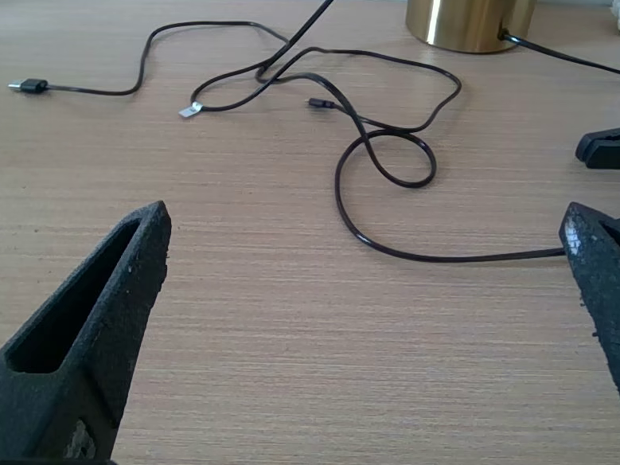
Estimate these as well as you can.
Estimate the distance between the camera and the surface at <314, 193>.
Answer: 34.5 cm
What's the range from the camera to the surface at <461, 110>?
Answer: 40.6 cm
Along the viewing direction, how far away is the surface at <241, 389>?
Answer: 25.2 cm
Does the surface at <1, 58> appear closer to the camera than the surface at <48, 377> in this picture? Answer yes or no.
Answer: No
